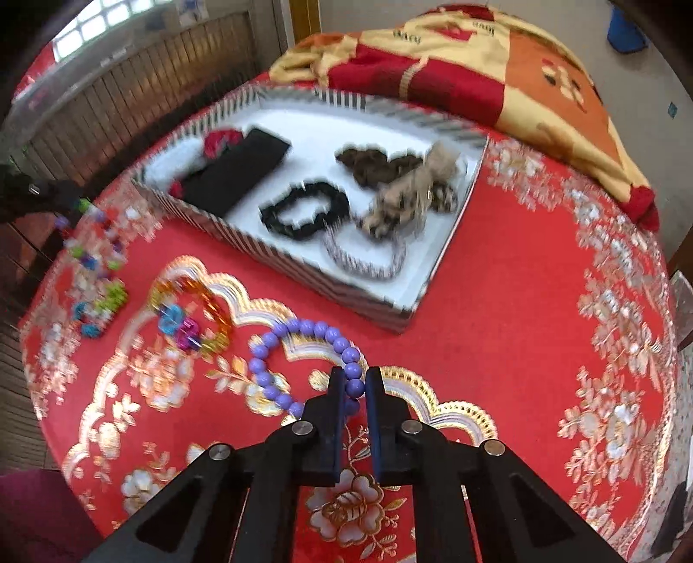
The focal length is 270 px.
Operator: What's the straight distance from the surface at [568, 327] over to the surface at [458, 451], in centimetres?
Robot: 16.6 cm
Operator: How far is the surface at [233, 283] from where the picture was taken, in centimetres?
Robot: 18.0 cm
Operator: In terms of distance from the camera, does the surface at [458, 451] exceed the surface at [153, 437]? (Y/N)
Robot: N
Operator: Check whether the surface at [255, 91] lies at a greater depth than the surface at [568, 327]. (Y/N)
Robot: Y
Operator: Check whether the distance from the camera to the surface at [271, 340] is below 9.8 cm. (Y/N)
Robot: N
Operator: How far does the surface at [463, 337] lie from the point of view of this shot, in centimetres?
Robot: 16.0 cm
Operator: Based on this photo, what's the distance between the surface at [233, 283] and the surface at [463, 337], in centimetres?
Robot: 16.2 cm
